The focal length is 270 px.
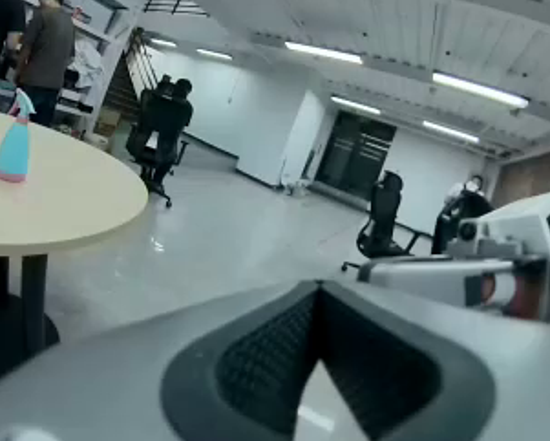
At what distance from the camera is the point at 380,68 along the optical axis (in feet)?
12.089

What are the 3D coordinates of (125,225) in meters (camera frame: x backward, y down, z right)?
(-0.704, 0.028, -0.391)

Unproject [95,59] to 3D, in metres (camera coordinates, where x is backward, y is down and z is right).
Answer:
(-2.360, -1.560, -1.966)

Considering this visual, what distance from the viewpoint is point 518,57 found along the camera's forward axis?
2.026m

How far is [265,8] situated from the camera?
334.5 centimetres

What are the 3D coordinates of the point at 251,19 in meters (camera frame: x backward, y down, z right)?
(-3.943, -3.420, -0.512)

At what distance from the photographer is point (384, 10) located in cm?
233.7

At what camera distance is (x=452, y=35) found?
7.411ft

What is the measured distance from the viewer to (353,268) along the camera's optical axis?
10.725 feet

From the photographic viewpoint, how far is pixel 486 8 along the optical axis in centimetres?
139.5

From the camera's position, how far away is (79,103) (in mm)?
2514

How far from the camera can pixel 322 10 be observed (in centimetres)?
285.5
